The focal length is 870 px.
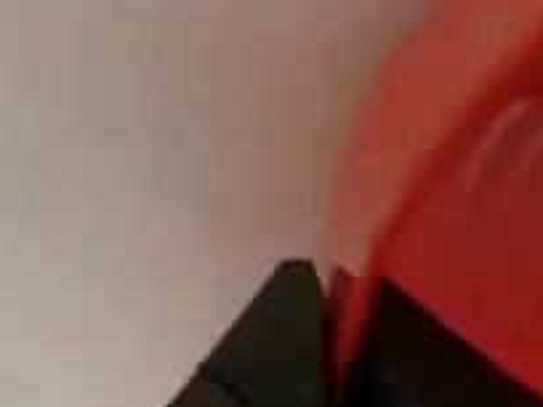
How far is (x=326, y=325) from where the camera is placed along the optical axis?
8.7 centimetres

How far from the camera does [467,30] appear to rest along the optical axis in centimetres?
12.1

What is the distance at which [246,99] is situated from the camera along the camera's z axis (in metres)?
0.130

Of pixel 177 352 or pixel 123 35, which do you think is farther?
pixel 177 352

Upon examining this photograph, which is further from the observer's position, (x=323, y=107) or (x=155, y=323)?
(x=155, y=323)

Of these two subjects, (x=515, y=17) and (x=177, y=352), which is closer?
(x=515, y=17)

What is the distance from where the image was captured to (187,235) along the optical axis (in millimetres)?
143

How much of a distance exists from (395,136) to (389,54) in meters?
0.012

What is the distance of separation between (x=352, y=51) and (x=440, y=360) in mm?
61

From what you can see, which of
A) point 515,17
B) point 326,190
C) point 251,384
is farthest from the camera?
point 326,190

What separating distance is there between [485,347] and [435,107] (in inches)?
1.81

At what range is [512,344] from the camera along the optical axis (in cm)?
14.5

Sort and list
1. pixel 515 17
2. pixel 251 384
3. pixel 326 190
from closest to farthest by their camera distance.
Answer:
pixel 251 384 → pixel 515 17 → pixel 326 190

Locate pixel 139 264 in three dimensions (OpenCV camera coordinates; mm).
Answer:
(-22, 10, 145)

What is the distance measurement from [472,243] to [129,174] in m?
0.055

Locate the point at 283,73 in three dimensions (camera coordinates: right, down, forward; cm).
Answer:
(0.2, -2.0, 12.8)

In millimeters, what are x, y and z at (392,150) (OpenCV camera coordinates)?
(18, -8, 127)

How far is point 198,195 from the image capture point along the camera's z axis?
13.9 centimetres

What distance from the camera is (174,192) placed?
138 millimetres

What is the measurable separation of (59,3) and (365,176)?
52 mm

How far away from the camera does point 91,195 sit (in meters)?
0.138

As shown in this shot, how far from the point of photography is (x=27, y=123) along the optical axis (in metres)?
0.131
